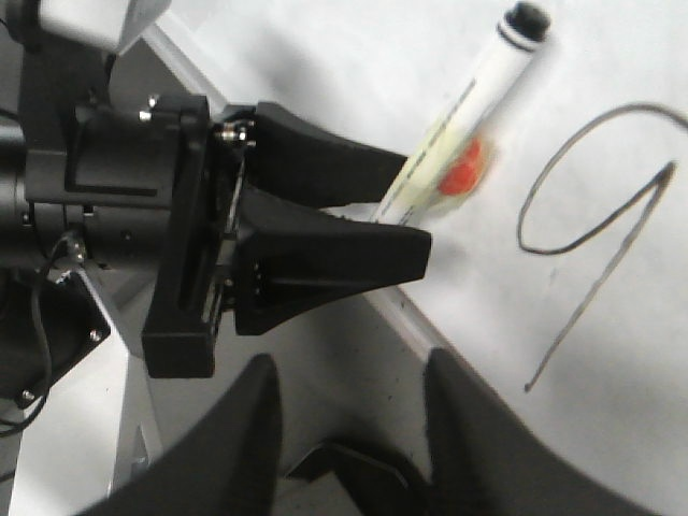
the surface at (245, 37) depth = 0.324 m
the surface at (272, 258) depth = 0.188 m
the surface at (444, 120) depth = 0.210 m
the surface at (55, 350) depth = 0.422 m
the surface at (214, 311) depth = 0.169 m
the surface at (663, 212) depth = 0.170 m
